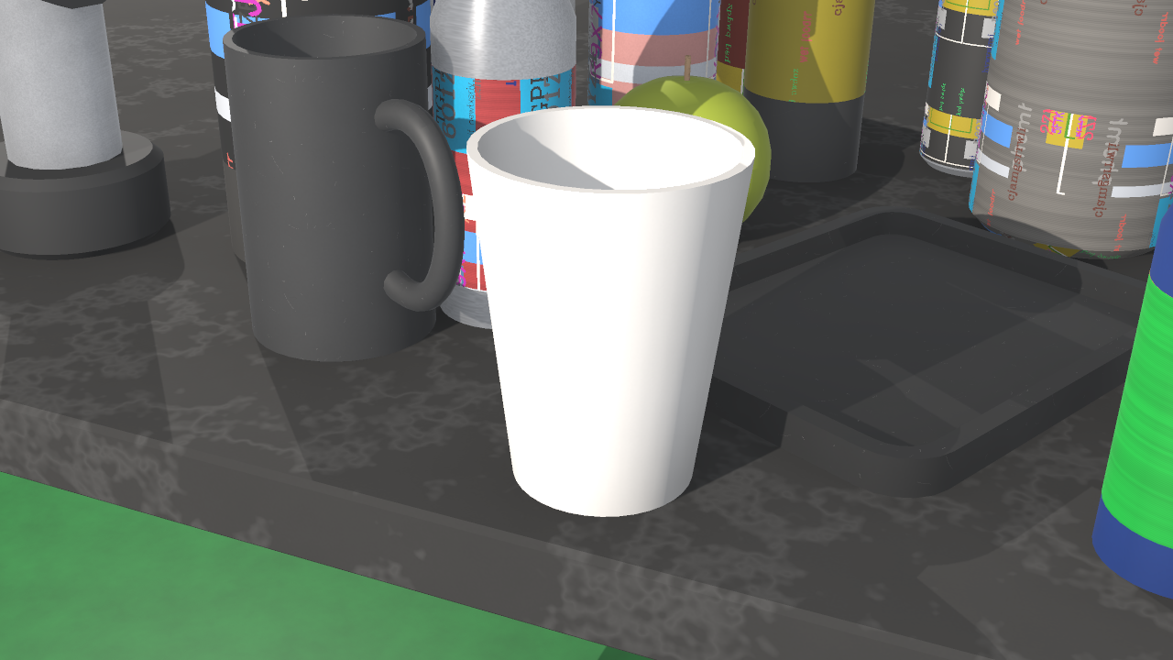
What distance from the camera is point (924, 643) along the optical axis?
328 millimetres

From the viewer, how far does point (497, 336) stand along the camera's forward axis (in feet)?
1.21

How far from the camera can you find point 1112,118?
52.8 centimetres

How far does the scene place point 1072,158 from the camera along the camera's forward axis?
21.22 inches

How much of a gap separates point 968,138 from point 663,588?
1.227ft

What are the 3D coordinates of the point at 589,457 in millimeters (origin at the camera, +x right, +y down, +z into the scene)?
(1, 36, 365)

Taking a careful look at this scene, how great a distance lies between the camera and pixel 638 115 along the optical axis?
389mm

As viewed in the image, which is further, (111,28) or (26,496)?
(26,496)

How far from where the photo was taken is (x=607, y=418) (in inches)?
14.08

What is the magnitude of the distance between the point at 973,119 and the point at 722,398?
28.6 centimetres

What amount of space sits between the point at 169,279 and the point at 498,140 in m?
0.21

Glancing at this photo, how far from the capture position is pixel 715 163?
1.236ft

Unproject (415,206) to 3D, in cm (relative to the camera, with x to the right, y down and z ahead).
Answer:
(-6.0, -4.3, 45.6)

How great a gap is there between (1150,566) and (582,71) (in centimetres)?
55.7

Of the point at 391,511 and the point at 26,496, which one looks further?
the point at 26,496

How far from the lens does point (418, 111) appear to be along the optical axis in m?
0.42

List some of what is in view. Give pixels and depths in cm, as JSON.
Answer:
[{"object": "cup", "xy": [607, 292], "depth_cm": 33.6}]

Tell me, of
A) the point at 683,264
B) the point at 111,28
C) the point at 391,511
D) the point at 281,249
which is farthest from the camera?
the point at 111,28
